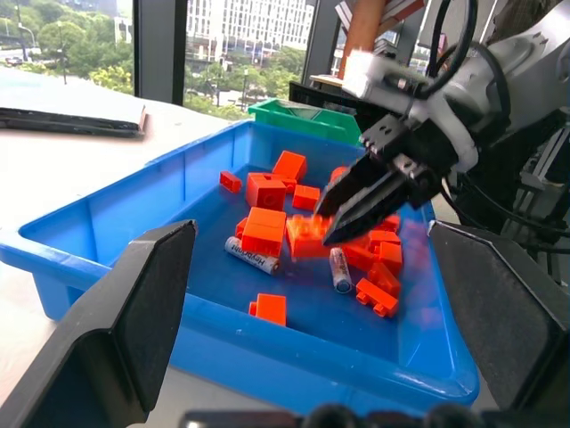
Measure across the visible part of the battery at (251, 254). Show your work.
Actual size ~ 4.7 cm
Opposite edges: (226, 242), (277, 268)
Size in the image = sqrt((277 - 226)**2 + (268 - 242)**2) = 57 px
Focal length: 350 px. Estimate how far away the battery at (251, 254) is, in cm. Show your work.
Depth = focal length * actual size / size in the image = 350 * 4.7 / 57 = 28.9 cm
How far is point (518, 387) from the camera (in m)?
0.066
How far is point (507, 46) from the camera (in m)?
0.243
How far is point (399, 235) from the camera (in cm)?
34.2
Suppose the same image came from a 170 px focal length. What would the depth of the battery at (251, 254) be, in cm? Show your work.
Depth = focal length * actual size / size in the image = 170 * 4.7 / 57 = 14.0 cm
